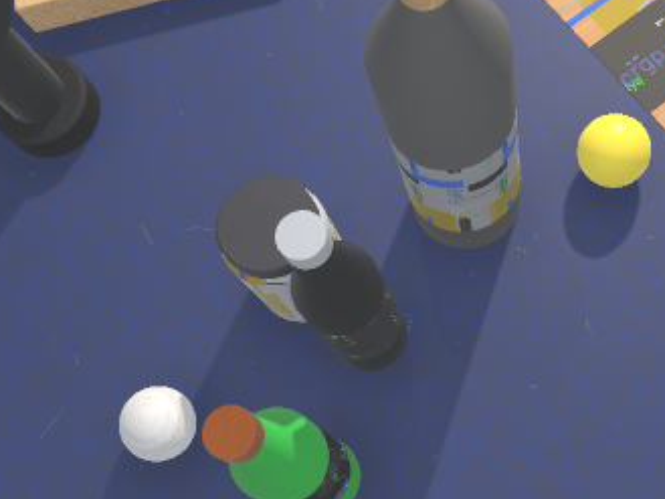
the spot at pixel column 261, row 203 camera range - 69.2 cm.
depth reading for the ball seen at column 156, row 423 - 72.7 cm.
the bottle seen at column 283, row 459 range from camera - 57.8 cm.
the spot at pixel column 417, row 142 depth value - 60.6 cm.
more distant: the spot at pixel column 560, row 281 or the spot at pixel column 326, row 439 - The spot at pixel column 560, row 281.
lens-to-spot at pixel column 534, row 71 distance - 81.9 cm.
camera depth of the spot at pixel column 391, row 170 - 81.6 cm.
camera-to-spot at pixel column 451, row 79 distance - 54.9 cm.
